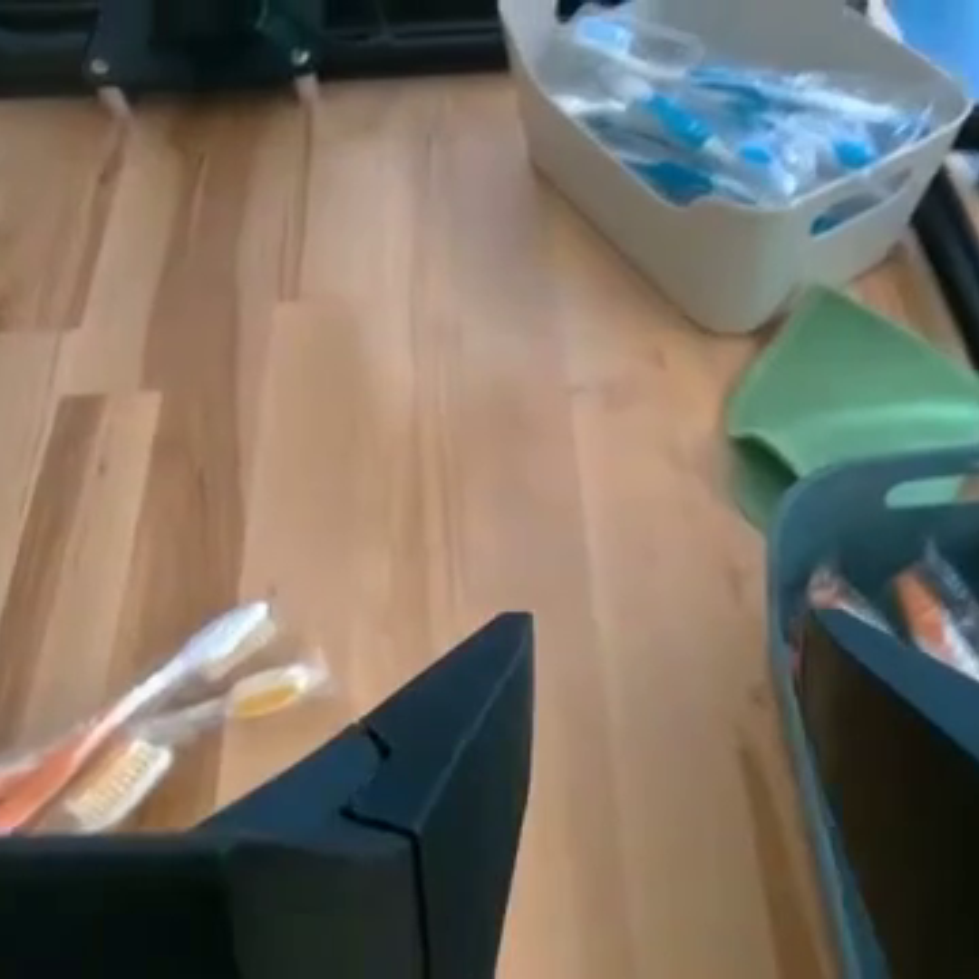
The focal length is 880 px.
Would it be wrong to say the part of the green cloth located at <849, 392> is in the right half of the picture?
no
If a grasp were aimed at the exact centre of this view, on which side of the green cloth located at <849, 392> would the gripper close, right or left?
left
